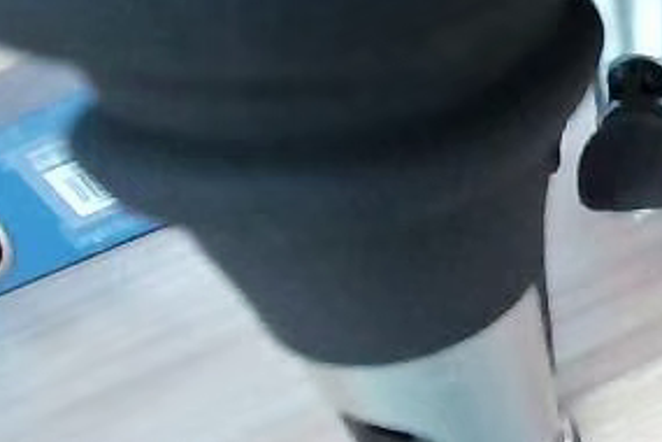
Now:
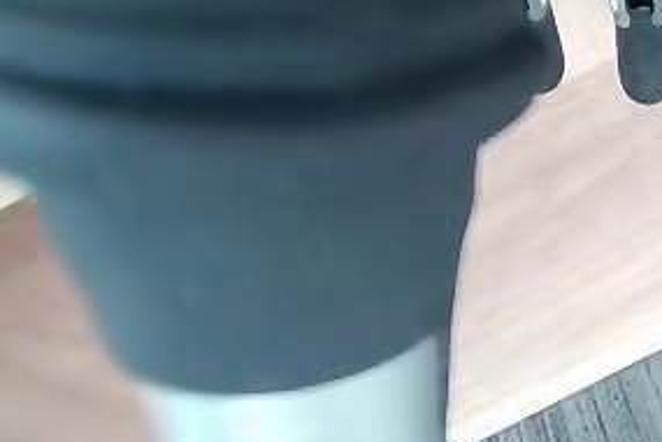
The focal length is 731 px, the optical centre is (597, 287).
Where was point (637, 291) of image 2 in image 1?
out of view
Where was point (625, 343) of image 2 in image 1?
out of view
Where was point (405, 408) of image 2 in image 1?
on the gripper
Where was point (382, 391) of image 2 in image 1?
on the gripper
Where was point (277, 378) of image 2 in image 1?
on the gripper
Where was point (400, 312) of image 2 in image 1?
on the gripper
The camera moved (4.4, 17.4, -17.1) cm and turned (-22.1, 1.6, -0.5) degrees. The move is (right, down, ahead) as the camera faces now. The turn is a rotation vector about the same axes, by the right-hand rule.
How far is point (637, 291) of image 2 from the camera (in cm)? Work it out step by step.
In image 1: out of view, so can't triangulate
Depth by eye ≈ 74.3 cm
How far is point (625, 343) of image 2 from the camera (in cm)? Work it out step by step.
In image 1: out of view, so can't triangulate
Depth by eye ≈ 73.5 cm
